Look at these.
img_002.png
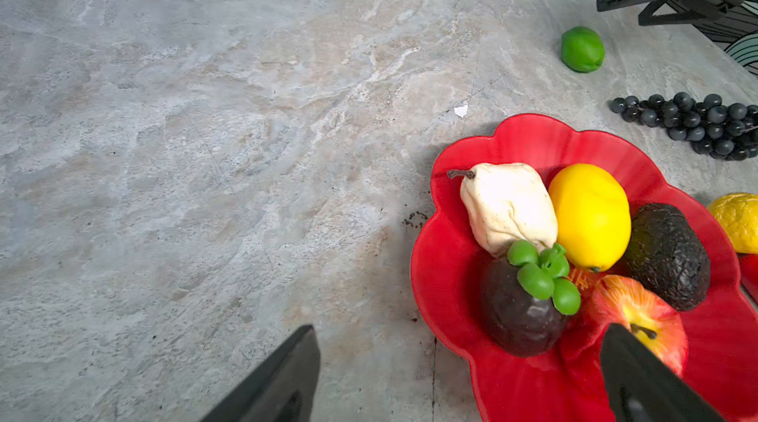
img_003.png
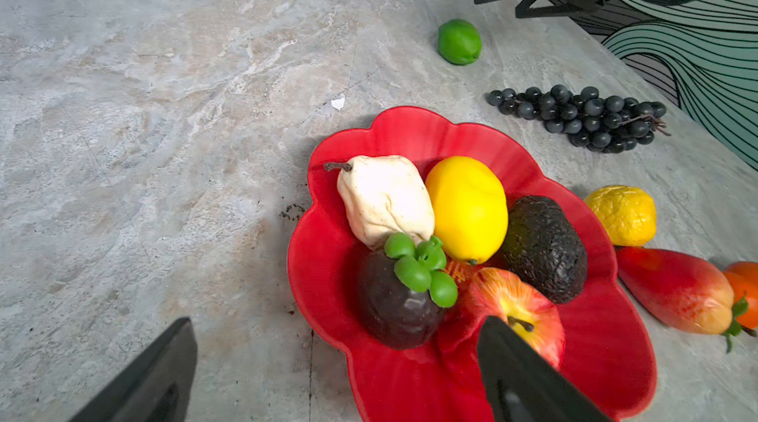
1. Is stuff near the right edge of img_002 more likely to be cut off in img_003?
No
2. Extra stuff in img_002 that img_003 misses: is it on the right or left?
Left
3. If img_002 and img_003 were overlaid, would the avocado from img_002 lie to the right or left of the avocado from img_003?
Right
